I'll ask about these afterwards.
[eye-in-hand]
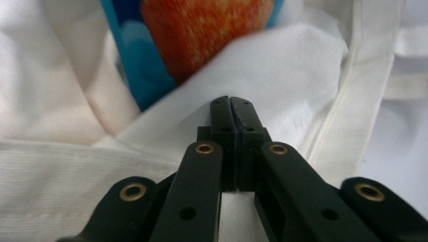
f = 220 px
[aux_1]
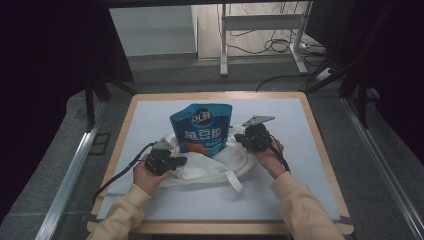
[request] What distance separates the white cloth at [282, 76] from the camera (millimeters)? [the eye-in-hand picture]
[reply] Approximately 135 mm.
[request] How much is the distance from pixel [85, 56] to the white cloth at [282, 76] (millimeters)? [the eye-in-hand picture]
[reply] Roughly 129 mm.
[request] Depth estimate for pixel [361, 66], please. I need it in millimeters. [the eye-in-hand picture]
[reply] About 192 mm.
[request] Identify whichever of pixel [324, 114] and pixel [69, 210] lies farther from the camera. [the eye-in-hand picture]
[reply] Pixel [324, 114].
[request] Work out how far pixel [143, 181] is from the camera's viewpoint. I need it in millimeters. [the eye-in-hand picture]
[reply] 65 mm from the camera.
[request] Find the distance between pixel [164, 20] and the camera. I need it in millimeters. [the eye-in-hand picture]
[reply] About 94 mm.
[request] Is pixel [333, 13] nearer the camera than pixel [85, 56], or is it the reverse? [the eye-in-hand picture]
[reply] The closer one is pixel [85, 56].
